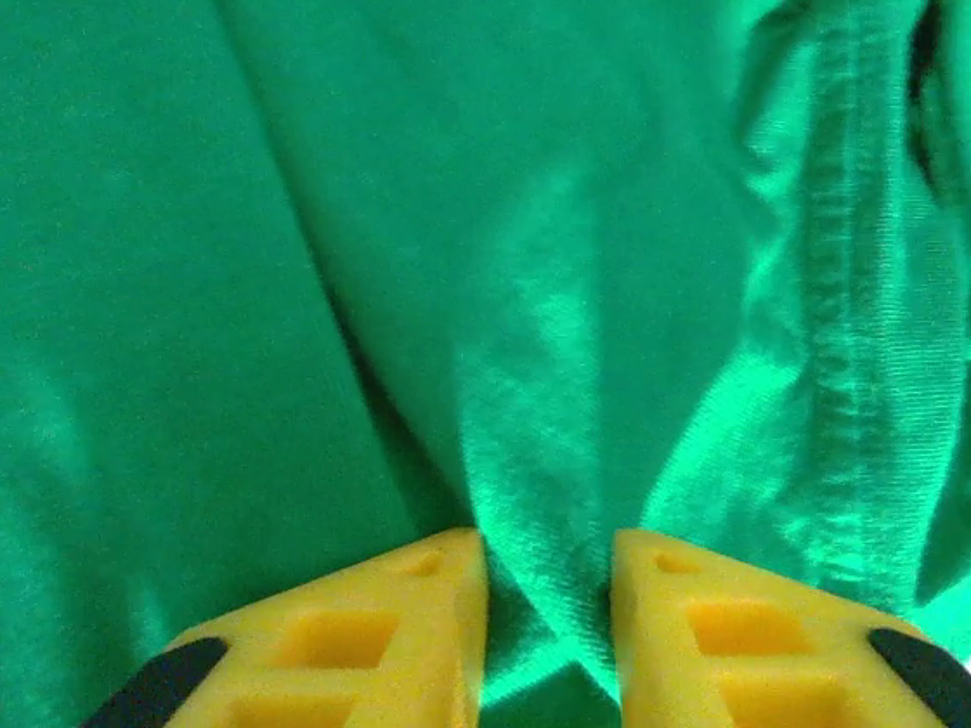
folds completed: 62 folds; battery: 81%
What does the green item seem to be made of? It seems to be made of soft knitted fabric.
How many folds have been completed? 62 folds have been completed.
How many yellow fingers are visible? Two yellow fingers
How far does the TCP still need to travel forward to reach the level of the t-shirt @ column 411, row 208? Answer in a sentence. Ignoring sideways offset, the t-shirt @ column 411, row 208 is ahead of the fingertips along the approach axis by 1.4 centimeters.
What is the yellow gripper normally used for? It is normally used for grasping and holding objects.
